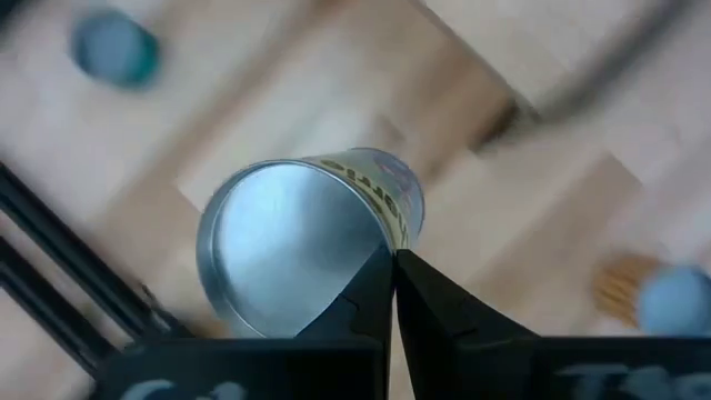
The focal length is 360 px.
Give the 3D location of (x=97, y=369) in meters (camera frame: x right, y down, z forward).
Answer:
(-0.264, 0.167, 0.358)

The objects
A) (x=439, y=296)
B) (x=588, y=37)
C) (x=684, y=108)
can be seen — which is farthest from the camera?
(x=684, y=108)

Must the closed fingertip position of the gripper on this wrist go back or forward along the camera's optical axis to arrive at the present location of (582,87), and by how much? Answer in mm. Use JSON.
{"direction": "forward", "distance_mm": 83}

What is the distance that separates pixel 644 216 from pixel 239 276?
386mm

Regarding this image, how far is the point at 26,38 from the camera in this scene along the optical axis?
0.357m

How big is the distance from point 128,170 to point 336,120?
0.217m

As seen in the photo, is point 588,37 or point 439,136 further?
point 439,136

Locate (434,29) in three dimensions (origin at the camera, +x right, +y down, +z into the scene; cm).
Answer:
(7.3, -16.6, 34.2)

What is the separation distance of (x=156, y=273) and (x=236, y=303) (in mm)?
297

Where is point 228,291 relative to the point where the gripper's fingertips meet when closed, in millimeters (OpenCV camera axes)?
(-55, 11, 14)

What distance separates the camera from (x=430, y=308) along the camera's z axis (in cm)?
7.0

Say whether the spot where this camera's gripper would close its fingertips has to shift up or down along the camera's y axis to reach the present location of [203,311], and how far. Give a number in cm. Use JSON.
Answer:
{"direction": "down", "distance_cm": 9.2}

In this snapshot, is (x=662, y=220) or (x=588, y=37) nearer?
(x=588, y=37)

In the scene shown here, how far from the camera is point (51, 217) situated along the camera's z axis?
359mm

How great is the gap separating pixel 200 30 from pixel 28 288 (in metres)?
0.312

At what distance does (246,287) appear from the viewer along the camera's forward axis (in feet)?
0.403

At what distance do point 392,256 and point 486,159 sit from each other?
275 mm

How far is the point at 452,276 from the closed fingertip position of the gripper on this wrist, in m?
0.265

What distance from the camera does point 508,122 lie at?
343mm

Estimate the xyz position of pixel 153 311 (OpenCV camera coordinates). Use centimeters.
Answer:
(-20.8, 11.0, 36.3)

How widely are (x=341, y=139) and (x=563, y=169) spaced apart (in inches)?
8.51

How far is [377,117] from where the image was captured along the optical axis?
0.349 m

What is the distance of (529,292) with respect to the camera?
354mm

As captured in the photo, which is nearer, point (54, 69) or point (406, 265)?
point (406, 265)

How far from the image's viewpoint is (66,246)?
355 millimetres

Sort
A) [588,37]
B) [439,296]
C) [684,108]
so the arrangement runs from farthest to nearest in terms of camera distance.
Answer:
[684,108] > [588,37] > [439,296]

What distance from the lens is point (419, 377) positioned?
8.0 cm
